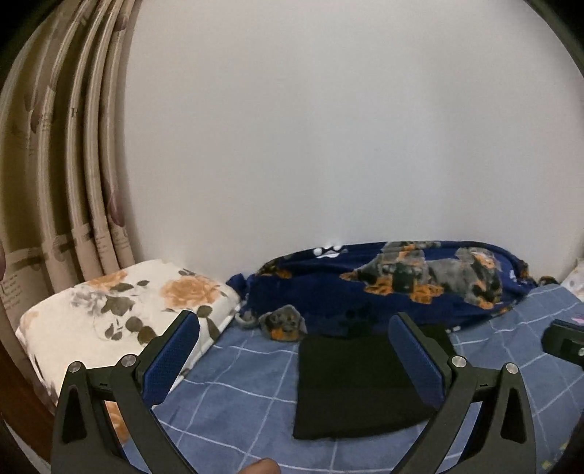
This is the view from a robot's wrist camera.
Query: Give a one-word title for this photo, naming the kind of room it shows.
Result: Bedroom
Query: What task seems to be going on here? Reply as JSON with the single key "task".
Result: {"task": "handling or folding a dark piece of cloth on a bed"}
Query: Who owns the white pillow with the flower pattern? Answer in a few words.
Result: Can't tell from the photo.
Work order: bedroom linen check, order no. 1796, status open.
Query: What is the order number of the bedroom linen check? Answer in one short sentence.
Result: The order number is 1796.
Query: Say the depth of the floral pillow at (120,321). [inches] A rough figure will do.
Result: 15 inches
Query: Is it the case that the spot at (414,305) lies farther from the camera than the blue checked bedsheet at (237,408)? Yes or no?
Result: yes
